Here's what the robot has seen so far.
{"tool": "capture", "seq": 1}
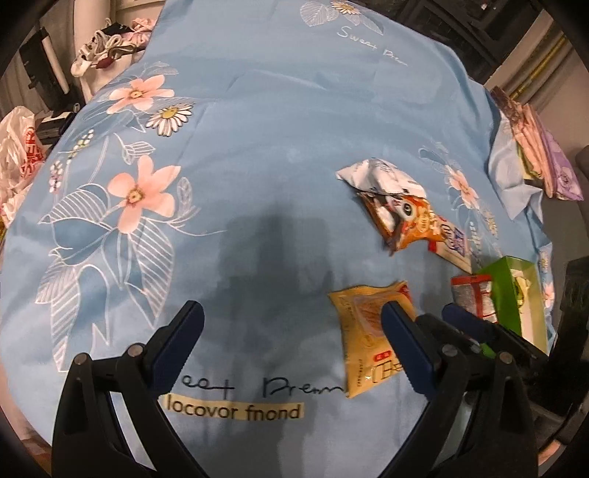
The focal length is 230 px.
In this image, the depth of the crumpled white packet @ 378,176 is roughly 0.198 m.
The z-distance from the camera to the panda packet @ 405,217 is 0.193 m.
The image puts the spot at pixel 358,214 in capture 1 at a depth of 0.234 m.
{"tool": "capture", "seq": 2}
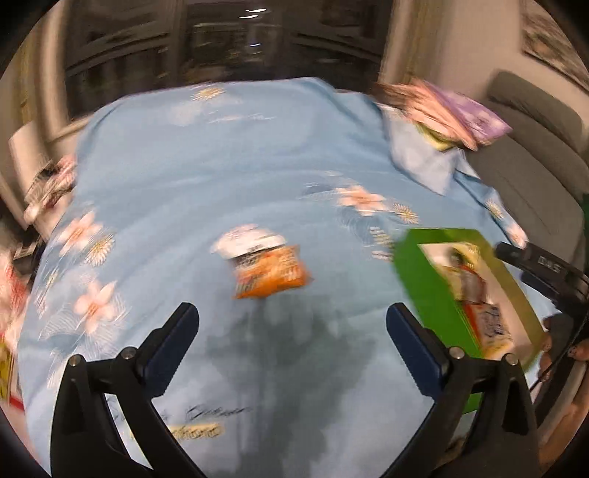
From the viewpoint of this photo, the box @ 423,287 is 0.258 m away.
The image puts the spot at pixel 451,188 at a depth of 0.606 m.
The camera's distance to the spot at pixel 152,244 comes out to 0.300 m.
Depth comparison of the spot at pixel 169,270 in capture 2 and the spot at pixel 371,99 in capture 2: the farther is the spot at pixel 371,99 in capture 2.
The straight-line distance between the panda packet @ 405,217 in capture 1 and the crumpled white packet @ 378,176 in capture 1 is 0.046 m.
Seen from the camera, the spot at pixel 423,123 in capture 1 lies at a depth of 0.405 m.
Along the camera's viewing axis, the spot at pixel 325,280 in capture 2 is 0.301 m out.
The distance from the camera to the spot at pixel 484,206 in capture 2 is 0.525 m.
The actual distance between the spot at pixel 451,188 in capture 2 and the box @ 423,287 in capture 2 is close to 0.548 m.
